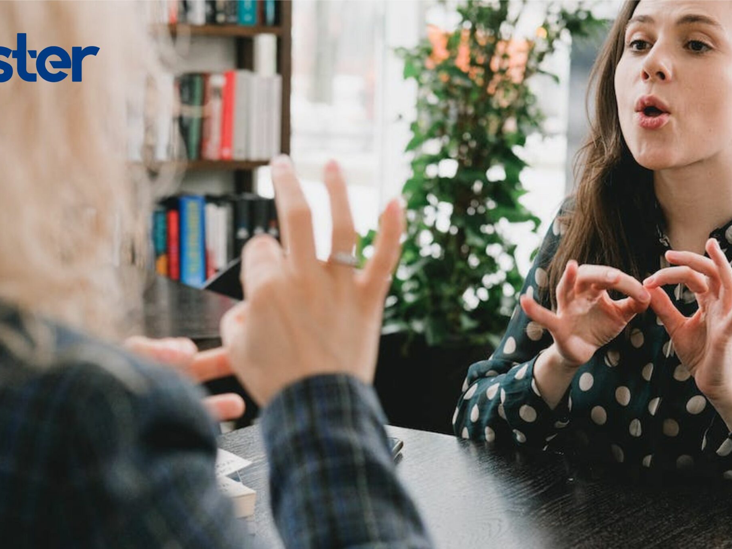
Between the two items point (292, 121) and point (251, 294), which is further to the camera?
point (292, 121)

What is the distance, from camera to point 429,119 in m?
3.66

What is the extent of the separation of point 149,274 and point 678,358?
1.70 meters

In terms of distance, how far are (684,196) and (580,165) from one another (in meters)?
0.23

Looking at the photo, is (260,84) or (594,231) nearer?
(594,231)

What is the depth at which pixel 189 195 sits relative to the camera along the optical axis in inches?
148

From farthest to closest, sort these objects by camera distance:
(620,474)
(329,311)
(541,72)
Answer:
1. (541,72)
2. (620,474)
3. (329,311)

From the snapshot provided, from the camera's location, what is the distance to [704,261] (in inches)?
54.1

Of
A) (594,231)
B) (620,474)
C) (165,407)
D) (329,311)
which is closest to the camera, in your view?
(165,407)

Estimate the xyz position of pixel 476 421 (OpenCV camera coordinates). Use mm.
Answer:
(175, 232, 1680)

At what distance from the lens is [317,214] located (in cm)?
470

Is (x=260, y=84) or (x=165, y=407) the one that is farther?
(x=260, y=84)

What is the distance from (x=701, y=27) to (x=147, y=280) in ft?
5.24

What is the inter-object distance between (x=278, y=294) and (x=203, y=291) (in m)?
1.94

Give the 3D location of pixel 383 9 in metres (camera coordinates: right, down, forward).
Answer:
(0.07, -1.15, 4.63)

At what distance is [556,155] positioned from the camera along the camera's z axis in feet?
16.0

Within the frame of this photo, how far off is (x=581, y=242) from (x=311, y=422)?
3.86ft

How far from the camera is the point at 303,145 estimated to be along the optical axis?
4639 mm

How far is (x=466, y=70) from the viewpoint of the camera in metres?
3.46

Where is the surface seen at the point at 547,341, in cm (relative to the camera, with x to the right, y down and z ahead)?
(30, 11, 176)

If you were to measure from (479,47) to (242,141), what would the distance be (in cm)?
92

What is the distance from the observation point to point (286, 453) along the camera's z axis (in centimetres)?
69

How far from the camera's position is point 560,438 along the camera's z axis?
5.45 feet
